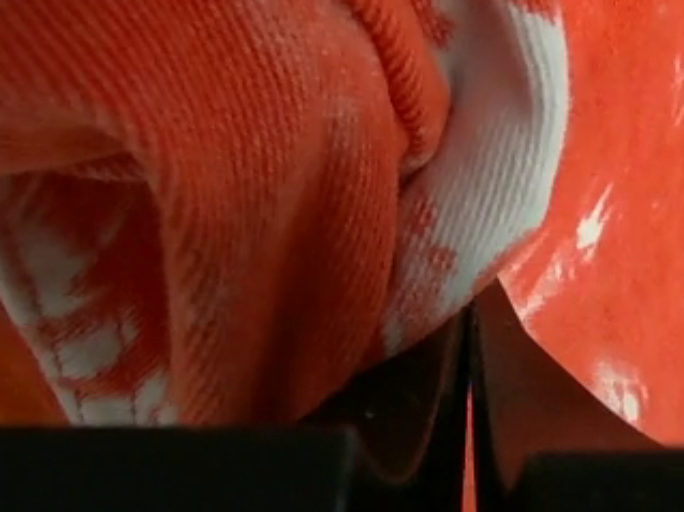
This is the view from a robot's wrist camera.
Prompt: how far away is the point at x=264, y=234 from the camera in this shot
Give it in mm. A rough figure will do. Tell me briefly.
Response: Maybe 89 mm.

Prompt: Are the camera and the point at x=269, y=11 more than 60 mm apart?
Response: yes

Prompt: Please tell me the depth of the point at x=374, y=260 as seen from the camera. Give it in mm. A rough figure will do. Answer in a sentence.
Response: The depth is 96 mm.

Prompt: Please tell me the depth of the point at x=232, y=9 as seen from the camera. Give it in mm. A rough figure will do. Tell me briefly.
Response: About 79 mm.

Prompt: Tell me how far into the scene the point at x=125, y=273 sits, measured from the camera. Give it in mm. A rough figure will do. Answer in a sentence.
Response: It's roughly 101 mm from the lens.

